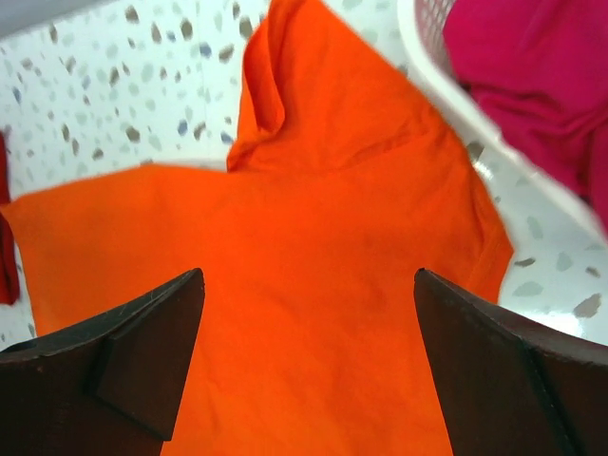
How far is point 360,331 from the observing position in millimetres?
346

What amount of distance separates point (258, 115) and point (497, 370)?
310 millimetres

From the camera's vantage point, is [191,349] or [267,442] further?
[267,442]

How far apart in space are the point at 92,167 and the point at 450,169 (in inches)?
16.13

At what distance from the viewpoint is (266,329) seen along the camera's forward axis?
0.384 metres

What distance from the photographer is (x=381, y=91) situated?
1.024ft

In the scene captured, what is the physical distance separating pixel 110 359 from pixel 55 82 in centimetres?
51.6

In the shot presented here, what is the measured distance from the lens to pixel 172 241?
0.414m

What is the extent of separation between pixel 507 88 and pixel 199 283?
0.185 metres

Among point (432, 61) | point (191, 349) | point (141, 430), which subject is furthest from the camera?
point (432, 61)

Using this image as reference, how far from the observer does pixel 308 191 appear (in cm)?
34.9

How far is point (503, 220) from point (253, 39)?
27.0 centimetres

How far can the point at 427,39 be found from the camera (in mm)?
224

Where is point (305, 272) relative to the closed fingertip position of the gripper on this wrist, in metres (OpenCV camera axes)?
(-0.005, 0.019, 0.210)

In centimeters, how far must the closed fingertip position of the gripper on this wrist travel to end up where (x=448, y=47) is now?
17.3

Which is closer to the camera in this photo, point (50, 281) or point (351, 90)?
point (351, 90)

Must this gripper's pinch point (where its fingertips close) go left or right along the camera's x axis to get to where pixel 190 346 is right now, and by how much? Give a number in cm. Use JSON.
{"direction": "left", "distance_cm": 4.1}

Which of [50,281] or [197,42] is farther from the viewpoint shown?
[50,281]

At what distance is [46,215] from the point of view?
0.485 meters

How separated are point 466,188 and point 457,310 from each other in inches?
8.39

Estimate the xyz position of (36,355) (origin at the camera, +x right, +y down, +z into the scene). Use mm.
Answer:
(-48, 21, 65)

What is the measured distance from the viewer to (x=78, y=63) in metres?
0.441

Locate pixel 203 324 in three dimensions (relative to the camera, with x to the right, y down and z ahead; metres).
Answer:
(-0.120, 0.100, 0.413)

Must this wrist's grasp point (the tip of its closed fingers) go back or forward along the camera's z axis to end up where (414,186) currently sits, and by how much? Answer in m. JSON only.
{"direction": "forward", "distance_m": 0.163}

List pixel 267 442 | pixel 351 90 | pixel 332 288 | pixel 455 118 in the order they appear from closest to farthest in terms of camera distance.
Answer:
pixel 455 118 < pixel 351 90 < pixel 332 288 < pixel 267 442

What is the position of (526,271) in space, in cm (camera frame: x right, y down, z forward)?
(16.9, 2.9, 29.1)

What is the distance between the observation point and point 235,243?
38.6cm
